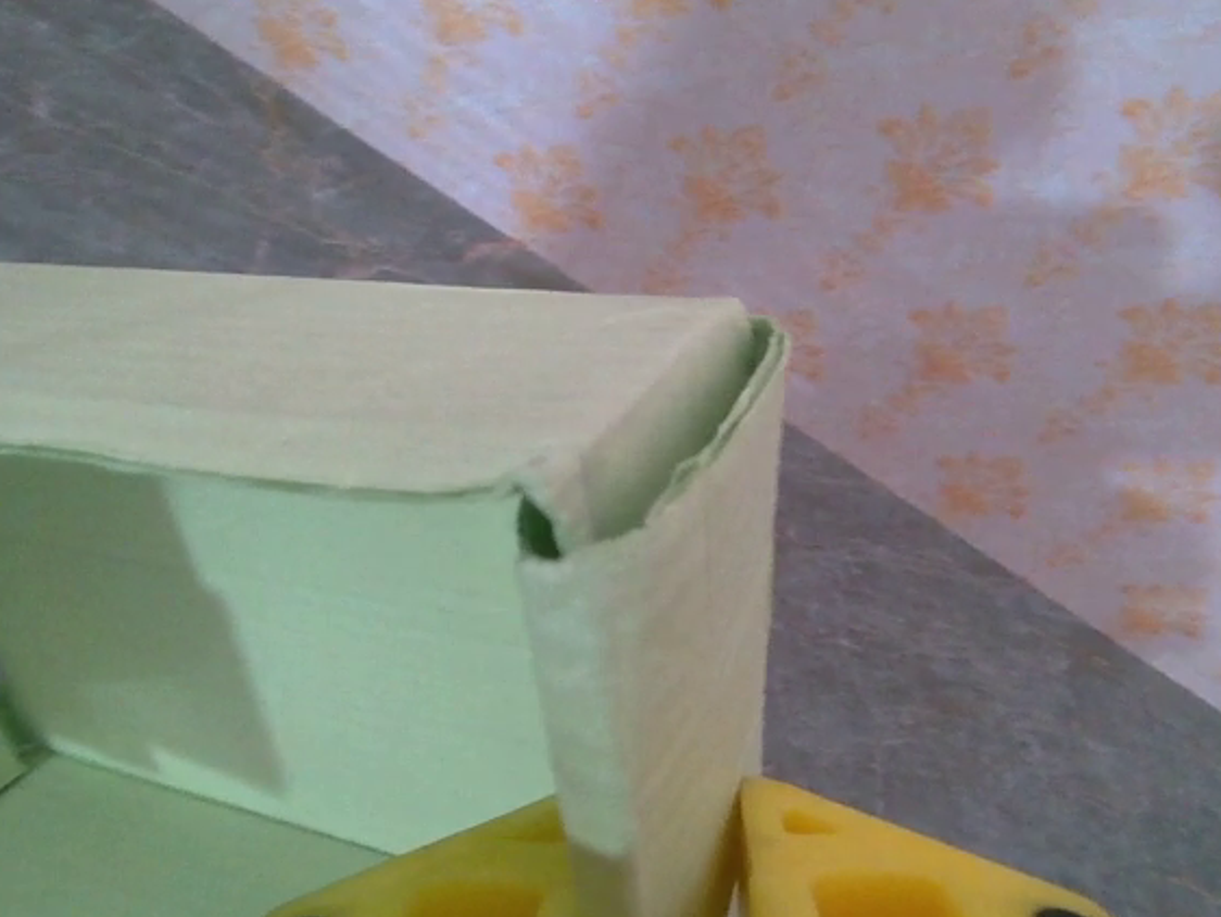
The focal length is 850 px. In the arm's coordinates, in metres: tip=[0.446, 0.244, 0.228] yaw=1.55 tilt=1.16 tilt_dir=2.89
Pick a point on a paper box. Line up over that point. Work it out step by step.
Paper box: at (292, 398)
Spot straight below the gripper: (674, 818)
Offset right in the image: about -0.048 m
Offset up in the image: about 0.016 m
Image right, in the arm's axes = (cos(yaw), sin(yaw)) = (cos(1.55), sin(1.55)) = (0.021, 1.000)
Image up, in the arm's axes = (-sin(yaw), cos(yaw)) = (-1.000, 0.021)
Move = offset right * image right + offset up * image up = -0.048 * (0.021, 1.000) + 0.016 * (-1.000, 0.021) = (-0.017, -0.048) m
Goal = tip + move = (0.446, 0.244) + (-0.017, -0.048) = (0.429, 0.196) m
Distance to move = sqrt((-0.017)^2 + (-0.048)^2) = 0.051 m
Already lined up (within 0.02 m)? 0.051 >= 0.02, so no
